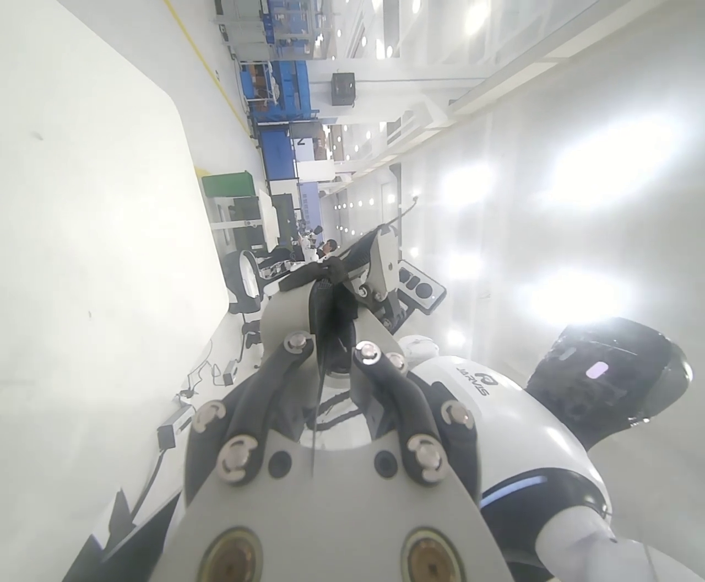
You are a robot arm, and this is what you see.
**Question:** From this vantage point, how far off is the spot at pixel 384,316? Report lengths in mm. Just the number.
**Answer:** 192

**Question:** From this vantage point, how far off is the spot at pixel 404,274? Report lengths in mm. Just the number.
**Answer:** 281

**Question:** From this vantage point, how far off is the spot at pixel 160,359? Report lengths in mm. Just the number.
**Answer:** 445

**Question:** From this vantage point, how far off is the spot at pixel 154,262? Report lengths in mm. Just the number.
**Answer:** 468

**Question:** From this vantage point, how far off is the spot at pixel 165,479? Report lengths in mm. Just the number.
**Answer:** 1351

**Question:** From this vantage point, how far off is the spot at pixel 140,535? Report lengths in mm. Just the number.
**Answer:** 499

